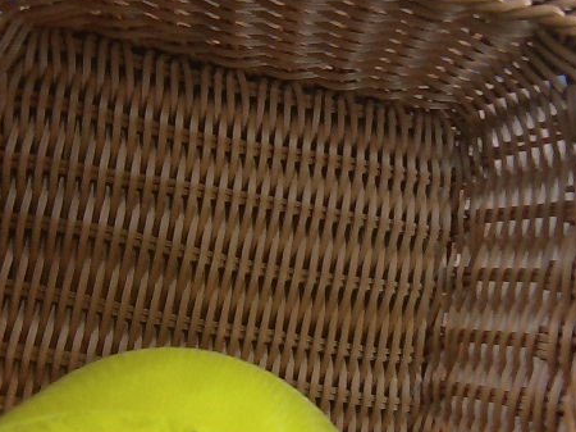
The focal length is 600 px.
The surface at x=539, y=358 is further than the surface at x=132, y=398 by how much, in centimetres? 8.7 cm
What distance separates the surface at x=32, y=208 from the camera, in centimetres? 21.9 cm
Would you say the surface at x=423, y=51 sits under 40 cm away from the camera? yes
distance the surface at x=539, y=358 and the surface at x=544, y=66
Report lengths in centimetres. 9.9 cm
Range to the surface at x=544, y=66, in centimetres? 20.1 cm
